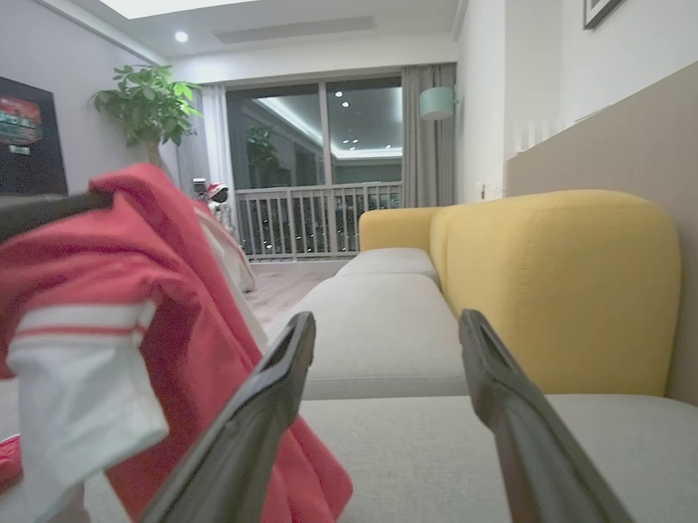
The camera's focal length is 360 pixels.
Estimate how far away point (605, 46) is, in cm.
130.8
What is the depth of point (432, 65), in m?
3.665
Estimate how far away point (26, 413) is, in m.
0.140
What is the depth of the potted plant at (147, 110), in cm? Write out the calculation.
Physical span ≈ 68.1 cm
Edge pixels: (126, 138), (172, 78)
Apparent span = √((172 - 126)² + (138 - 78)²) = 76 px
Distance = focal length × physical span / apparent span = 360 × 68.1 / 76 = 322.6 cm
